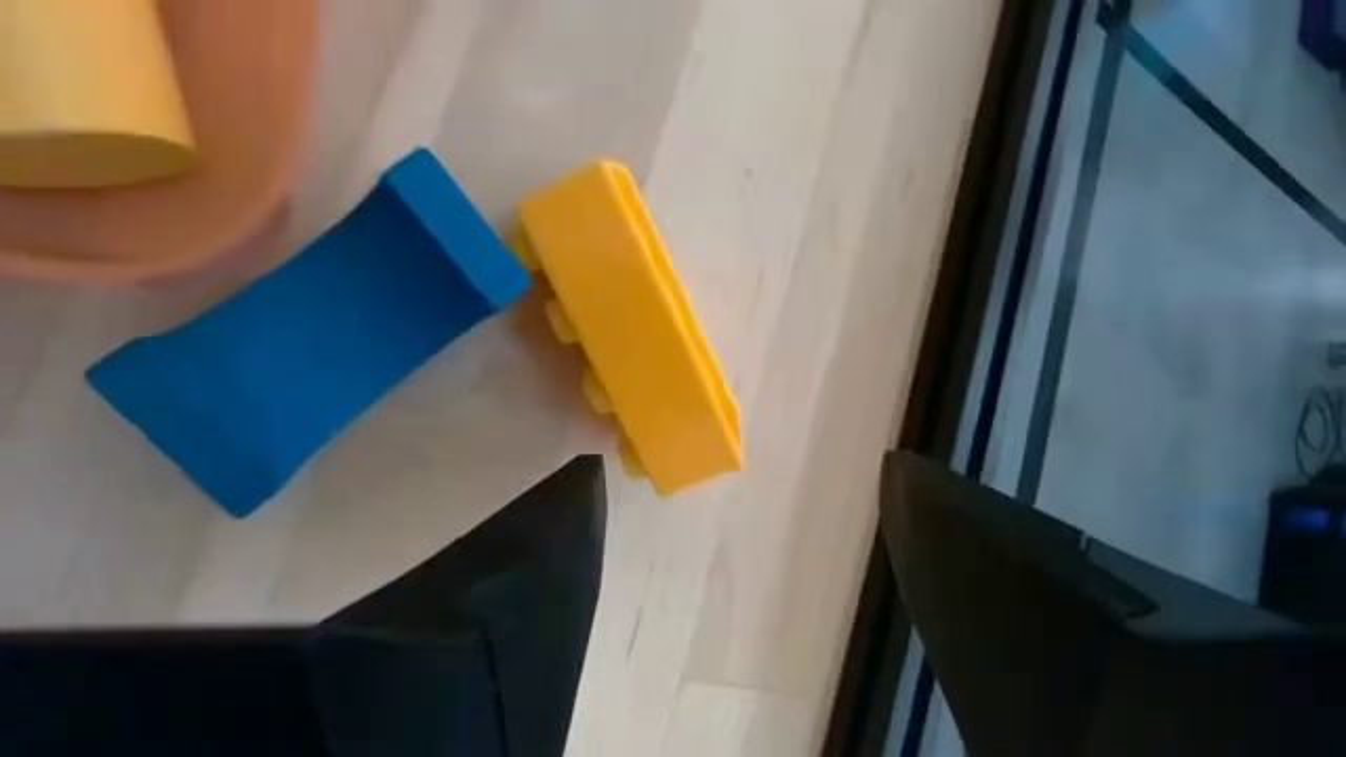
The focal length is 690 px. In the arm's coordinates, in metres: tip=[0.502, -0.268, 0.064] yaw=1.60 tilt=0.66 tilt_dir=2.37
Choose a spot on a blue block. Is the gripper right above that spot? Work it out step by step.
Blue block: pixel (240, 387)
Spot straight below the gripper: (594, 477)
Offset right in the picture ≈ -0.072 m
Offset up in the picture ≈ 0.017 m
Picture right, in the arm's axes = (cos(yaw), sin(yaw)) = (cos(1.60), sin(1.60)) = (-0.029, 1.000)
Picture up, in the arm's axes = (-sin(yaw), cos(yaw)) = (-1.000, -0.029)
Move = offset right × picture right + offset up × picture up = -0.072 × (-0.029, 1.000) + 0.017 × (-1.000, -0.029) = (-0.015, -0.072) m
Goal = tip + move = (0.502, -0.268) + (-0.015, -0.072) = (0.487, -0.340) m
Length of the move = √((-0.015)² + (-0.072)²) = 0.074 m
Lined up (within 0.02 m)? 0.074 ≥ 0.02, so no
